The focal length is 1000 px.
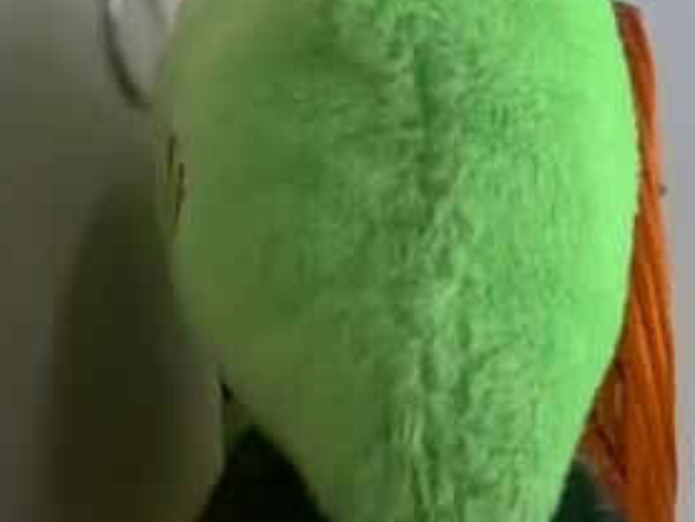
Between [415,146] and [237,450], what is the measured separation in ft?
0.082

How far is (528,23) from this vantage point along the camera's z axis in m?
0.071

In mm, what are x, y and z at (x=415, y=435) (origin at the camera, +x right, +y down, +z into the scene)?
(4, 11, 60)

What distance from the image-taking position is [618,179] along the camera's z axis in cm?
7.2

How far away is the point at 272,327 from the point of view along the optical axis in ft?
0.218

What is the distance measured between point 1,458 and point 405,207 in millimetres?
45

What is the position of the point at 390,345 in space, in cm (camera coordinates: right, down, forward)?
(0.3, 0.5, 6.1)

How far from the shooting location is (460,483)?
0.061 metres

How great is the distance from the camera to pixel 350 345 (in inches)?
2.46

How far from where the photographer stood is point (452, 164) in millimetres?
64

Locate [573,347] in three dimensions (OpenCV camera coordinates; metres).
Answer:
(0.015, 0.006, 0.065)

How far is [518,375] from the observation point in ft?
0.205

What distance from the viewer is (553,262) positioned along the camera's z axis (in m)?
0.065

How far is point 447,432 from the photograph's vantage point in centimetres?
6.1
